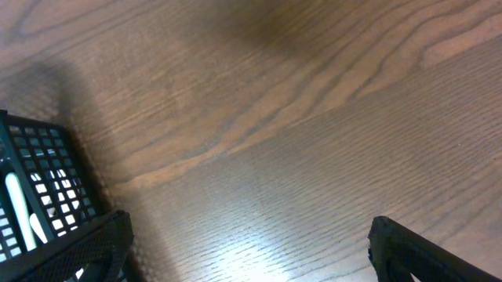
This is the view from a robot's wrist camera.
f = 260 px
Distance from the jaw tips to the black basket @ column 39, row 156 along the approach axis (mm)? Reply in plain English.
The along-axis distance from the fingertips to the black basket @ column 39, row 156 works out to 140 millimeters.
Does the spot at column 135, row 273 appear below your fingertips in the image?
Yes.
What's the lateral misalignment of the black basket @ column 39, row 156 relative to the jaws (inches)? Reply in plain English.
The lateral shift required before the jaws line up with the black basket @ column 39, row 156 is 7.9 inches to the left.
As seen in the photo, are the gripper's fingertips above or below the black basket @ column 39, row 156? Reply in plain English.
In the photo, the gripper's fingertips are below the black basket @ column 39, row 156.
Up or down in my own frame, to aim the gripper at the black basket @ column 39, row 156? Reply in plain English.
To aim directly at the black basket @ column 39, row 156, the end effector must shift, in its own frame, down.
